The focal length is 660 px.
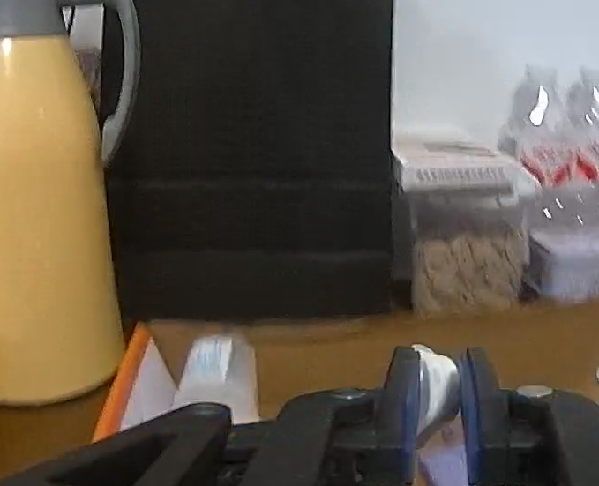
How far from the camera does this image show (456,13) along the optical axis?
0.623 metres

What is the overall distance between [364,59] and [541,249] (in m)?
0.239

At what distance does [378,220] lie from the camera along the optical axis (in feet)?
1.835

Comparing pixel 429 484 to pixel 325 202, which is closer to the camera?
pixel 429 484

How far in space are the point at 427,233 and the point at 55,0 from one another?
0.356 metres

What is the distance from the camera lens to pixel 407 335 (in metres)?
0.415

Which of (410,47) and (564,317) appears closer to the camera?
(564,317)

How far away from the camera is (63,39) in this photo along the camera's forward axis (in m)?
0.434

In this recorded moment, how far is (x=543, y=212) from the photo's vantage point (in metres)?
0.628

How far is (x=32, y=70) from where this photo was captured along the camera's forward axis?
0.411 m

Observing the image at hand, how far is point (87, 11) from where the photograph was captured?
60.0cm

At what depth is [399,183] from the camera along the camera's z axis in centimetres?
52.2

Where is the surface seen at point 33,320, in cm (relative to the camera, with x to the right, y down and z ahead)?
(-18.7, 5.5, 43.2)

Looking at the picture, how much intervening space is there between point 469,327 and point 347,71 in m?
0.238

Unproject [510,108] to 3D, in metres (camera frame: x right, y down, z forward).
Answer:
(0.217, -0.141, 0.651)

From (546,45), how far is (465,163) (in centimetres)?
22.0

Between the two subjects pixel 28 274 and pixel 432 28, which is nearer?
pixel 28 274
